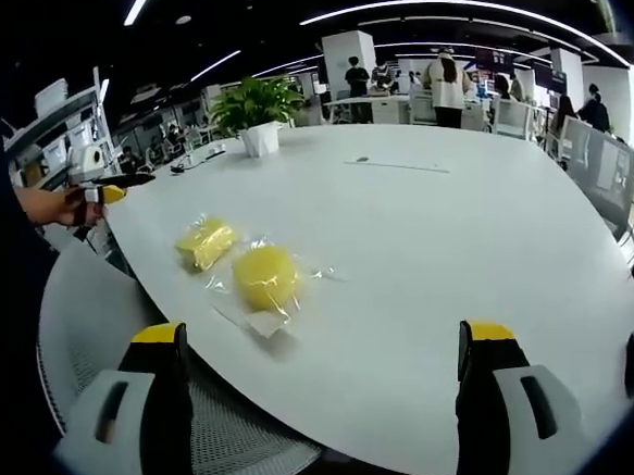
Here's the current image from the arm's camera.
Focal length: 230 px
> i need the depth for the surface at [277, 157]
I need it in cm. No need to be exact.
Looks like 80 centimetres.
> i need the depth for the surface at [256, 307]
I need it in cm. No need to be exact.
Looks like 26 centimetres.
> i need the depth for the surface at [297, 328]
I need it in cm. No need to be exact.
Looks like 23 centimetres.
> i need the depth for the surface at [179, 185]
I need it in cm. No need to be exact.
Looks like 81 centimetres.
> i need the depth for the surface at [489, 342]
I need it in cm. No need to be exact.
Looks like 7 centimetres.
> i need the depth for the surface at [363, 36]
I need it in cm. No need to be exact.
Looks like 395 centimetres.
